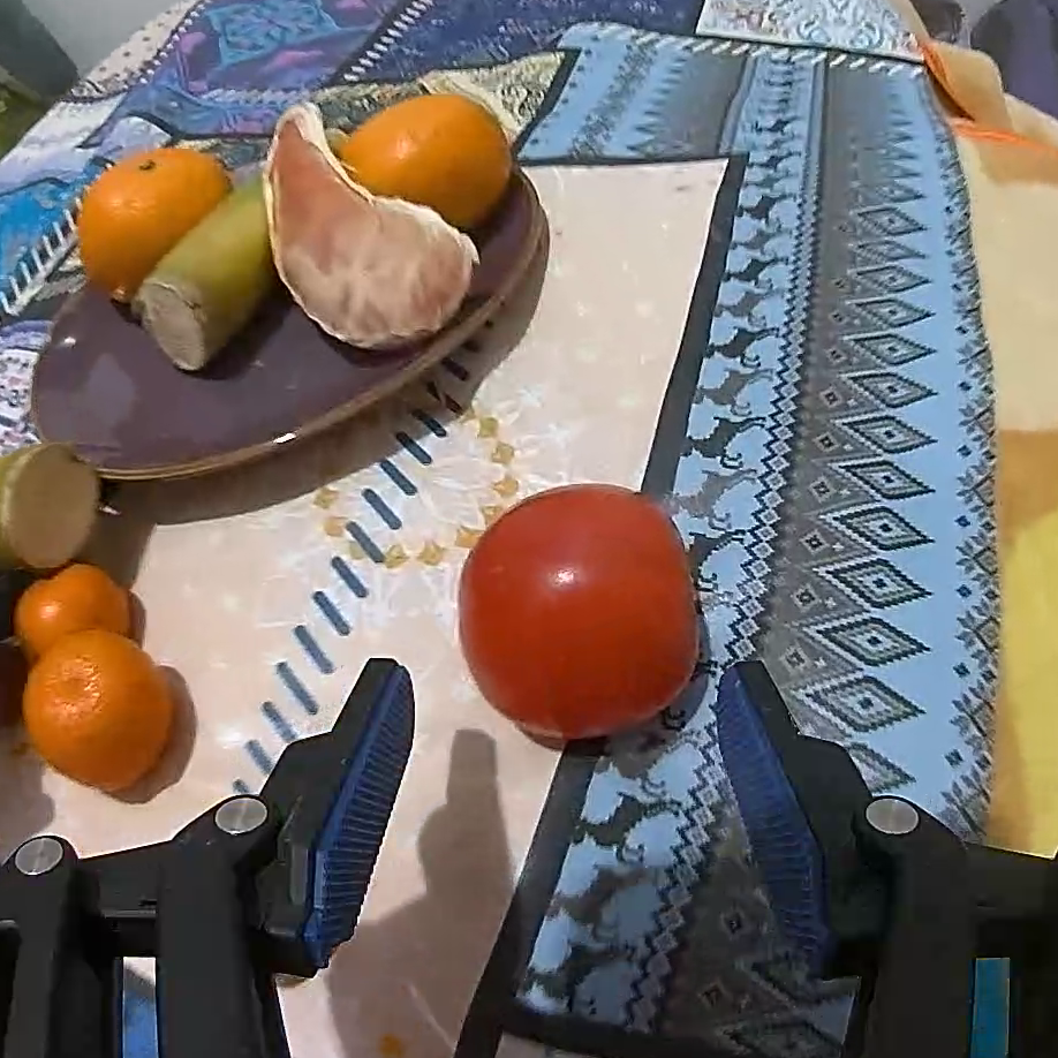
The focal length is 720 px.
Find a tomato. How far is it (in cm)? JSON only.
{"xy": [577, 611], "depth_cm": 11.9}
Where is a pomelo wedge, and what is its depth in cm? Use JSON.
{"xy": [362, 249], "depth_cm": 18.5}
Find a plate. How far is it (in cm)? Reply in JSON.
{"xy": [142, 400], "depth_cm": 21.3}
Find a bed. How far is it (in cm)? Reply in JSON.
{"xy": [814, 297], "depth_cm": 19.1}
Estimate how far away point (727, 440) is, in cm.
17.3
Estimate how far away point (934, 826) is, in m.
0.071
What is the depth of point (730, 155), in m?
0.238
